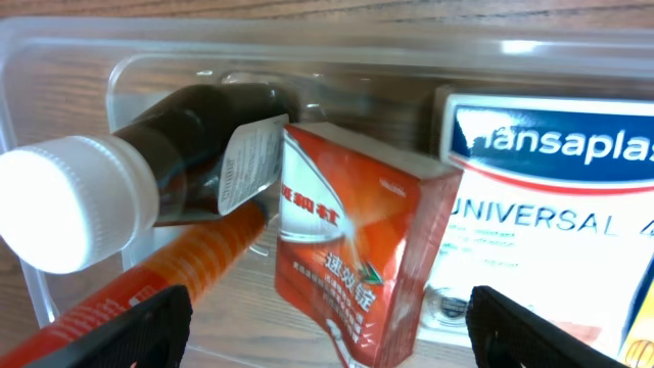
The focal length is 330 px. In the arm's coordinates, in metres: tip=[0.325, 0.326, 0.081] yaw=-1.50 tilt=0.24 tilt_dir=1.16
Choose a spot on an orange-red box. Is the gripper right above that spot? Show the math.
Orange-red box: pixel (366, 199)
Spot straight below the gripper: (342, 248)
Offset right in the image ≈ 0.008 m
Offset up in the image ≈ 0.020 m
Image right, in the arm's axes = (cos(yaw), sin(yaw)) = (cos(-1.50), sin(-1.50)) = (0.071, -0.997)
Image up, in the arm's axes = (-sin(yaw), cos(yaw)) = (0.997, 0.071)
Move = offset right · image right + offset up · image up = 0.008 · (0.071, -0.997) + 0.020 · (0.997, 0.071) = (0.021, -0.007) m
New position = tip + move = (0.325, 0.326) + (0.021, -0.007) = (0.346, 0.319) m
Length of the move = √(0.021² + (-0.007)²) = 0.022 m
Lined up (within 0.02 m)? 0.022 ≥ 0.02, so no
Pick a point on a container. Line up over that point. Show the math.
Container: pixel (89, 70)
Spot straight below the gripper: (342, 248)
Offset right in the image ≈ -0.160 m
Offset up in the image ≈ 0.063 m
Image right, in the arm's axes = (cos(yaw), sin(yaw)) = (cos(-1.50), sin(-1.50)) = (0.071, -0.997)
Image up, in the arm's axes = (-sin(yaw), cos(yaw)) = (0.997, 0.071)
Move = offset right · image right + offset up · image up = -0.160 · (0.071, -0.997) + 0.063 · (0.997, 0.071) = (0.051, 0.164) m
New position = tip + move = (0.325, 0.326) + (0.051, 0.164) = (0.376, 0.490) m
Length of the move = √(0.051² + 0.164²) = 0.172 m
Lined up already (within 0.02 m)? 0.172 ≥ 0.02, so no
